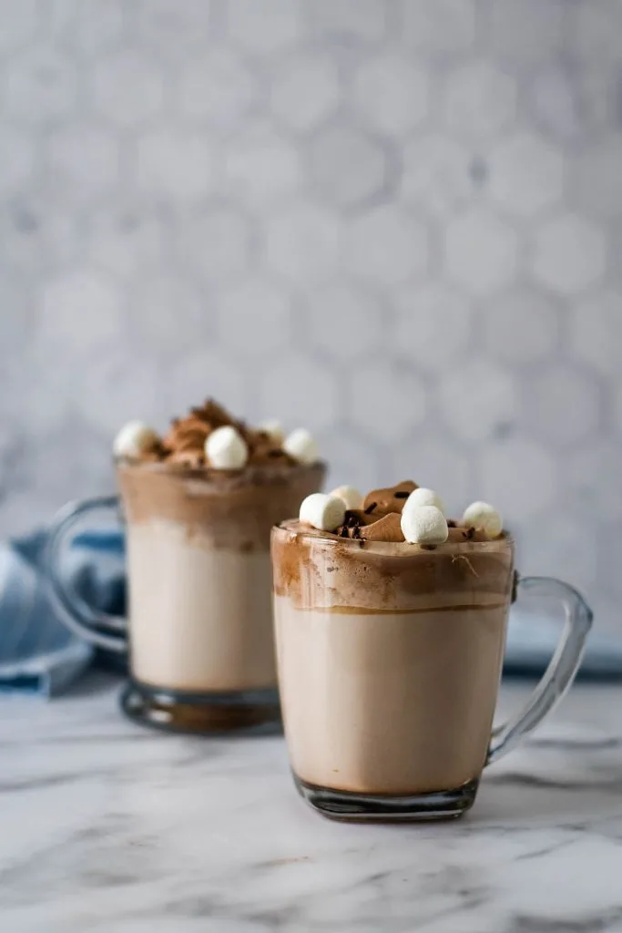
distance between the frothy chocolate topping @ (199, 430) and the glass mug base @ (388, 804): 19.4 cm
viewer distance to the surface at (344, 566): 59.9 cm
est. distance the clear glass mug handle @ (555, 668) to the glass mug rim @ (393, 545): 8.9 cm
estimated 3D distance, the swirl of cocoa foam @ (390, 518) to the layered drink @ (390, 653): 4.6 cm
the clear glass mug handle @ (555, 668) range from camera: 64.3 cm
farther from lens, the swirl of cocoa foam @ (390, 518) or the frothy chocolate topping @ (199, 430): the frothy chocolate topping
